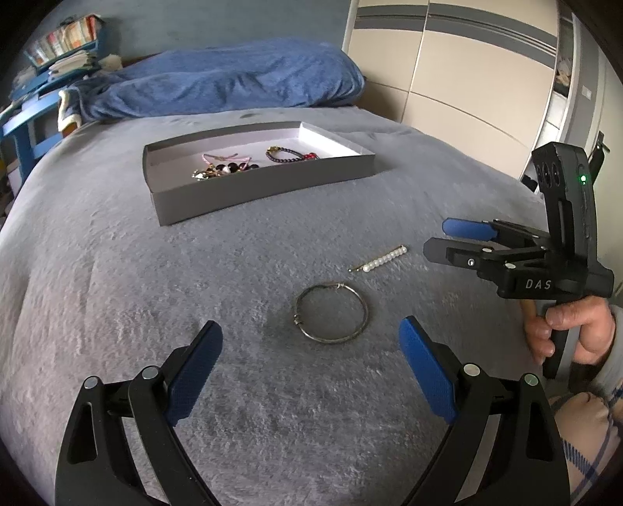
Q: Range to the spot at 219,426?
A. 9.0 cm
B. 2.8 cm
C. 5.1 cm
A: A
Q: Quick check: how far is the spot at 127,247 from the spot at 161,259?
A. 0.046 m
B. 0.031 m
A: A
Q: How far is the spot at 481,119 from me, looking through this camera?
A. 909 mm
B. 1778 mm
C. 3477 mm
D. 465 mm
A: A
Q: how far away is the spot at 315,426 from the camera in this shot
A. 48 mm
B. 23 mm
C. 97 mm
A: C
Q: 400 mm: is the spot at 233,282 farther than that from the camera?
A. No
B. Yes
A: A
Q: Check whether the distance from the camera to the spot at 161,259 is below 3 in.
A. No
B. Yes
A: A
